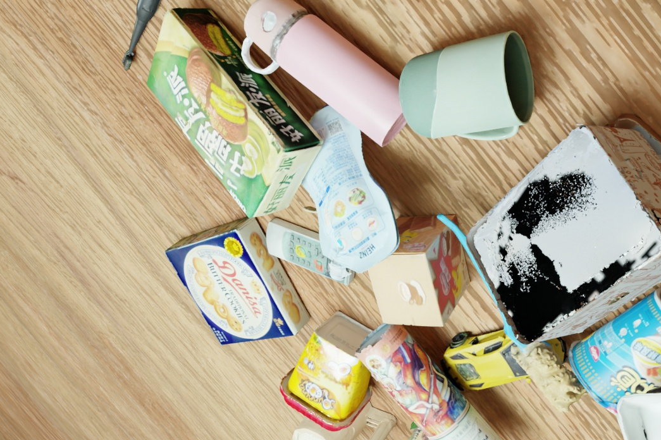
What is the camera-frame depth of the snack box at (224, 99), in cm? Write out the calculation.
Edge pixels: (163, 21), (295, 193)
True size parallel to the image plane: about 25.4 cm
Apparent size = sqrt((295 - 163)^2 + (193 - 21)^2) = 217 px
Focal length: about 580 px
Depth = focal length * true size / apparent size = 580 * 25.4 / 217 = 67.9 cm
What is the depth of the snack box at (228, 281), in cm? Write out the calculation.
Edge pixels: (205, 229), (267, 339)
True size parallel to the image plane: about 19.1 cm
Apparent size = sqrt((267 - 205)^2 + (339 - 229)^2) = 126 px
Depth = focal length * true size / apparent size = 580 * 19.1 / 126 = 87.9 cm
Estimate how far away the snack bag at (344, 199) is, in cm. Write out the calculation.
Edge pixels: (321, 108), (368, 269)
True size parallel to the image plane: about 18.6 cm
Apparent size = sqrt((368 - 321)^2 + (269 - 108)^2) = 168 px
Depth = focal length * true size / apparent size = 580 * 18.6 / 168 = 64.2 cm
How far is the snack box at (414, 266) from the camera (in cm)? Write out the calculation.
Edge pixels: (418, 216), (418, 326)
True size parallel to the image plane: about 12.5 cm
Apparent size = 326 - 216 = 110 px
Depth = focal length * true size / apparent size = 580 * 12.5 / 110 = 65.9 cm
